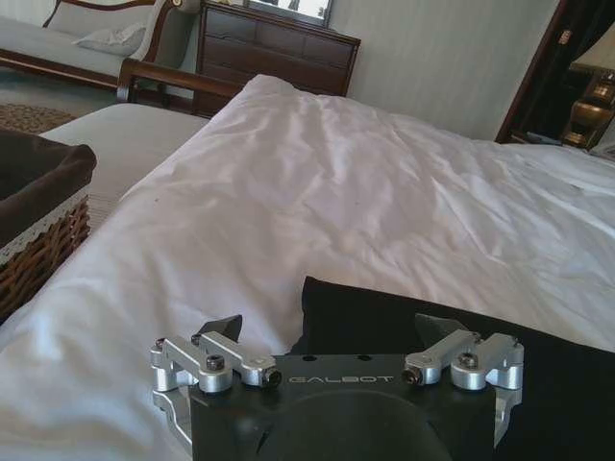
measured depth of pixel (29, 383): 18.2 cm
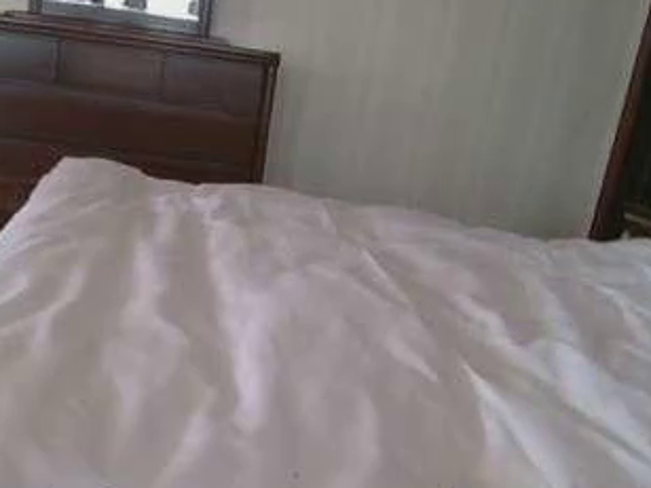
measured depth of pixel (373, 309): 86.6 cm
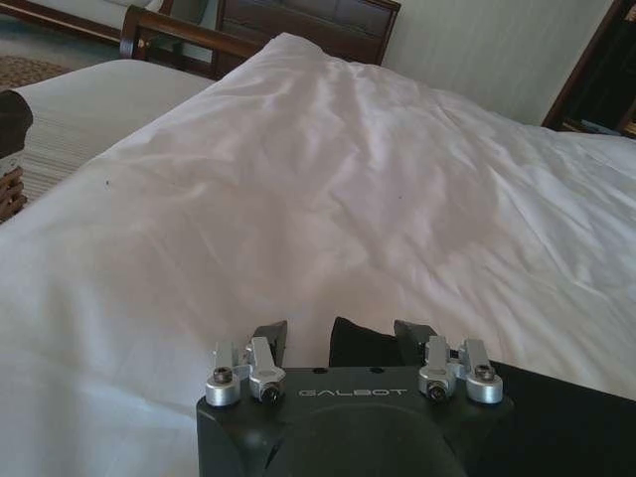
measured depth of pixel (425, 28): 298.8 cm
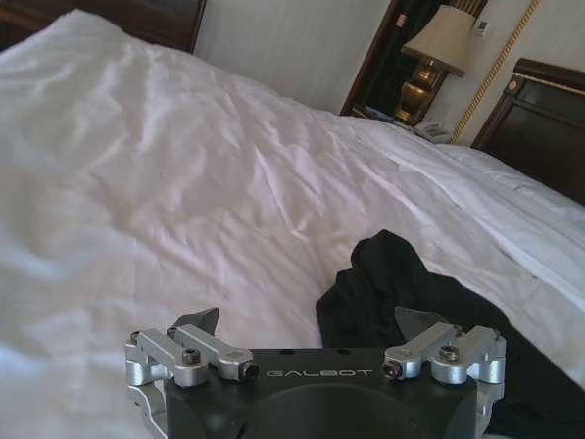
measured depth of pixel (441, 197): 104.4 cm
